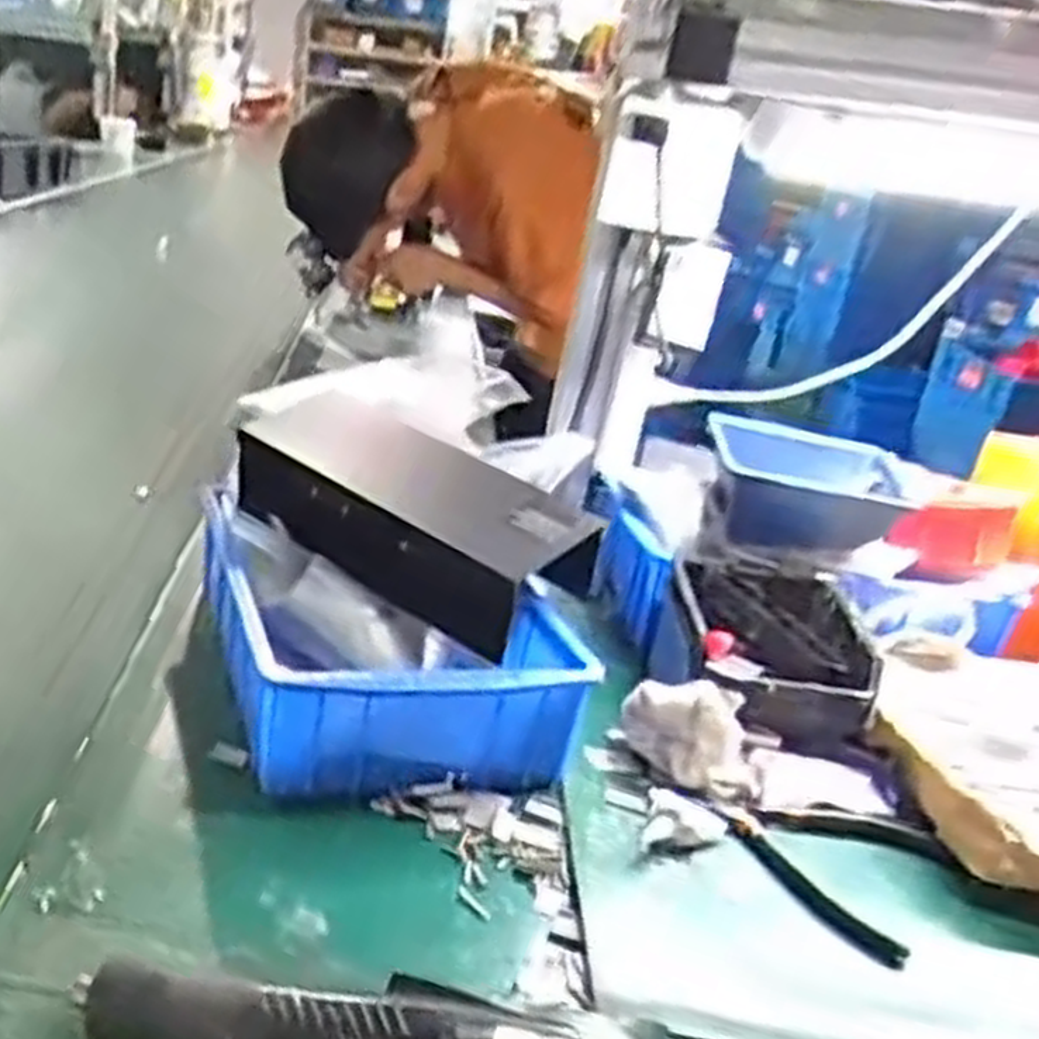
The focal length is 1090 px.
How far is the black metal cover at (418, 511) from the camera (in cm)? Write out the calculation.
Endpoints: (242, 414), (539, 574)
Real span ≈ 22.9 cm
Span in pixels = √((539 - 242)² + (574 - 414)²) = 337 px
Depth = focal length × real span / span in pixels = 1090 × 22.9 / 337 = 74.1 cm
